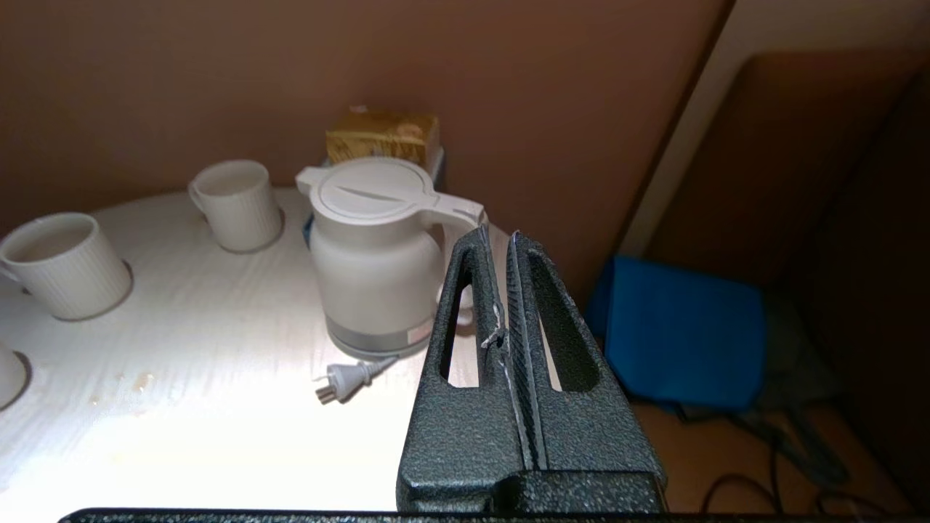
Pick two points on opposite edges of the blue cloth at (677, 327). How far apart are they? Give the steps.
Real size ~ 23.9 cm
Edge pixels: (661, 401), (690, 272)
Size in pixels = sqrt((690 - 661)**2 + (401 - 272)**2) = 132 px
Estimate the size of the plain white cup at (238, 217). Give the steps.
Real size ~ 12.9 cm
Edge pixels: (222, 162), (249, 251)
Size in pixels = sqrt((249 - 222)**2 + (251 - 162)**2) = 93 px
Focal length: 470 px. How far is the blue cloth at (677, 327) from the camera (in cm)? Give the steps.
Depth = focal length * real size / size in pixels = 470 * 23.9 / 132 = 85.1 cm
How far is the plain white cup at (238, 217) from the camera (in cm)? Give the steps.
Depth = focal length * real size / size in pixels = 470 * 12.9 / 93 = 65.2 cm
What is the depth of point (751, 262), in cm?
87.7
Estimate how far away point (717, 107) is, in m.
0.690
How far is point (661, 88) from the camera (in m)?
0.702
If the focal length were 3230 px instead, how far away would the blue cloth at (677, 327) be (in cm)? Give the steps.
Depth = focal length * real size / size in pixels = 3230 * 23.9 / 132 = 584.8 cm
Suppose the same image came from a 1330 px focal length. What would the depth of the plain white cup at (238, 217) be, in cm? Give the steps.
Depth = focal length * real size / size in pixels = 1330 * 12.9 / 93 = 184.5 cm
